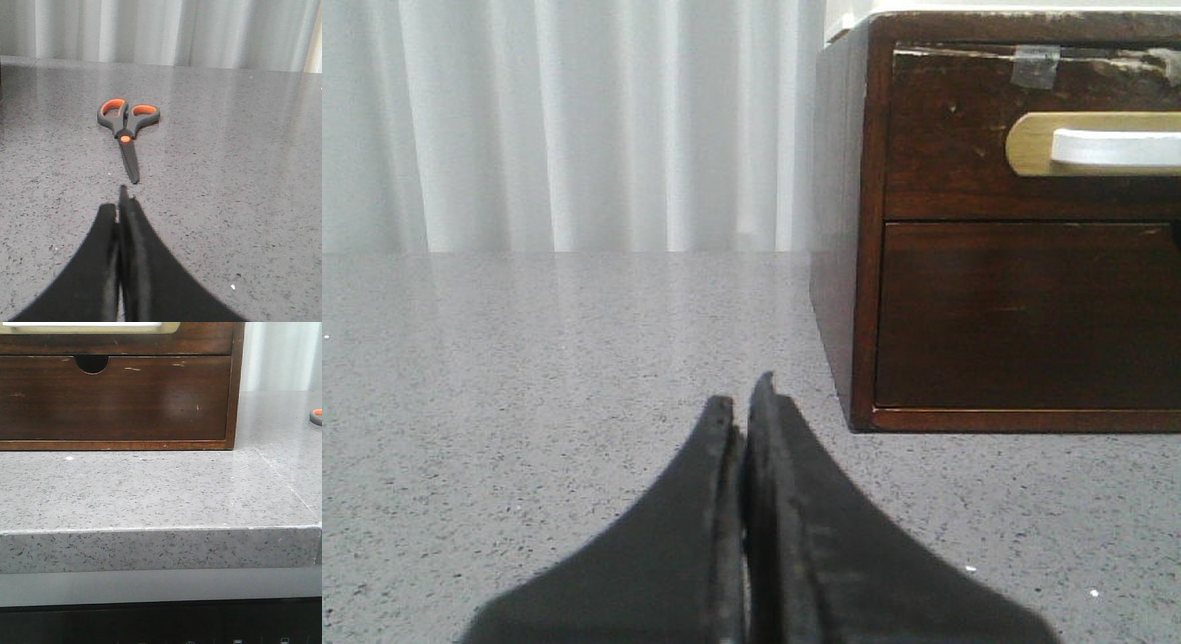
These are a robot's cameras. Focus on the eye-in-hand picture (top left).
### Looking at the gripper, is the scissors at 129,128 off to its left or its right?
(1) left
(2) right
(2)

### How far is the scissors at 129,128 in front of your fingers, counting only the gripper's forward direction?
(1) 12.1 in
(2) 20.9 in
(1)

